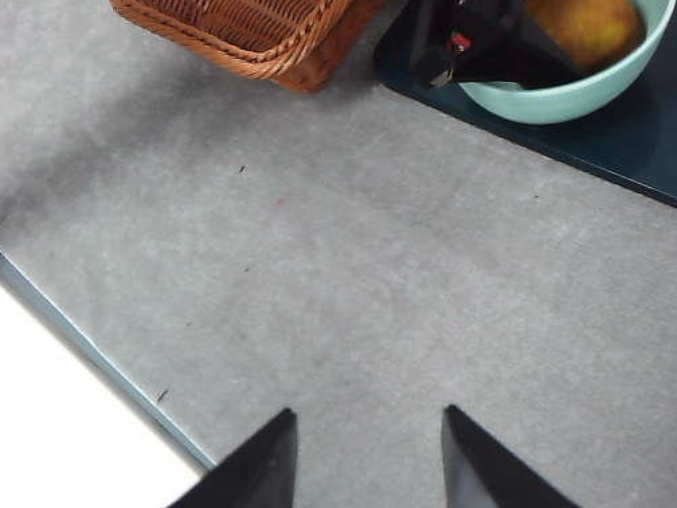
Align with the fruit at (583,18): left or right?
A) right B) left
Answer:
A) right
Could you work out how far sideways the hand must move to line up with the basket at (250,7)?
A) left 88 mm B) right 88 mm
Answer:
A) left 88 mm
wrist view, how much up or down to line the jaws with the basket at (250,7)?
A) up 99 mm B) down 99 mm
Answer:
A) up 99 mm
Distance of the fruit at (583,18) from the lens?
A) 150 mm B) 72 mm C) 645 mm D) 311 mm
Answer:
D) 311 mm
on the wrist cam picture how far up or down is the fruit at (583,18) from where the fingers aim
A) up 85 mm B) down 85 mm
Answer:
A) up 85 mm
